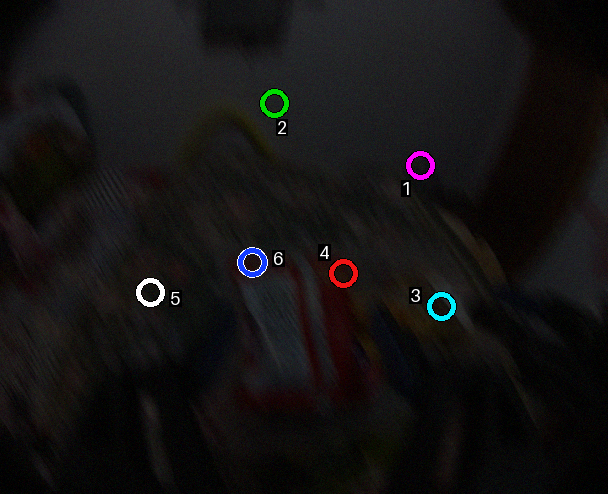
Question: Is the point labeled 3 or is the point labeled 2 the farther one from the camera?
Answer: The point labeled 2.

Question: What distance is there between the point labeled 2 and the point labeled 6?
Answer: 47 in.

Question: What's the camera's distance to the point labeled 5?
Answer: 9 in.

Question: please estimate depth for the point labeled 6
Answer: 7 in.

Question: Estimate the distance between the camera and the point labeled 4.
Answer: 7 in.

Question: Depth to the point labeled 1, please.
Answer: 61 in.

